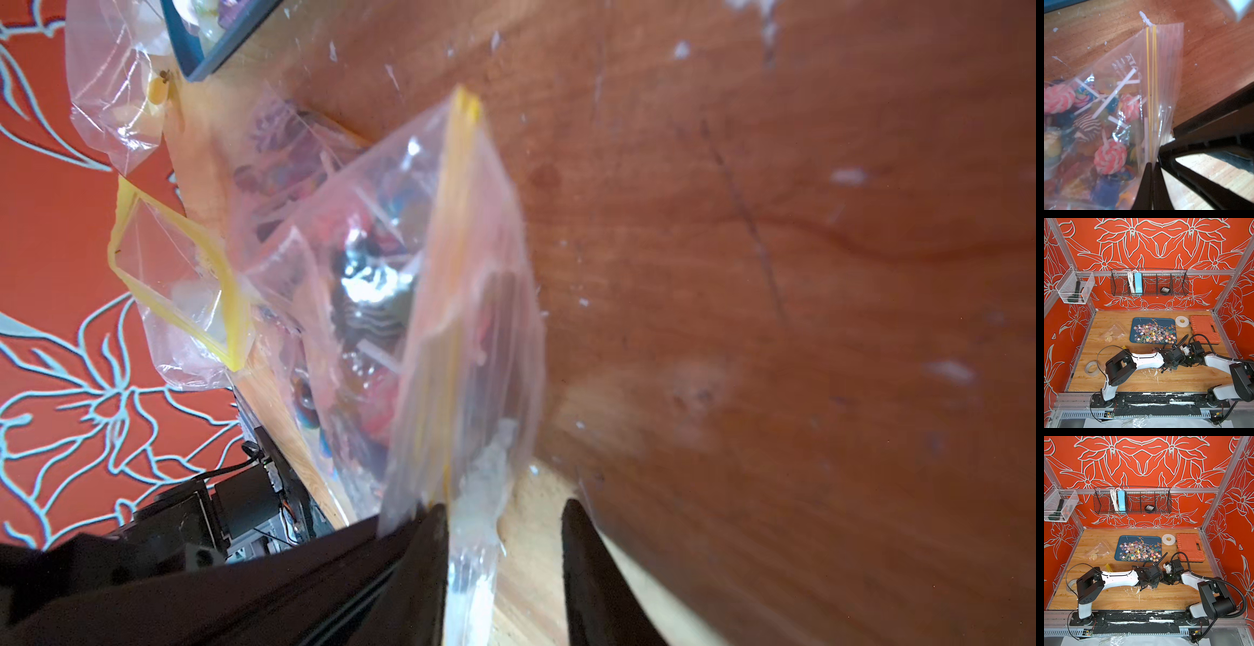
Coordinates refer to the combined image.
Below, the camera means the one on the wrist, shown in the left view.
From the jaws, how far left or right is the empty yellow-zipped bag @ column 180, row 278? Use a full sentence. Seen from the wrist camera, the empty yellow-zipped bag @ column 180, row 278 is offset from the fingertips by 27 centimetres to the left.
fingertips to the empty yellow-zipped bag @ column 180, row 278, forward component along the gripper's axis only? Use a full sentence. Counting only the direction the gripper points, the empty yellow-zipped bag @ column 180, row 278 is ahead of the jaw tips by 21 centimetres.
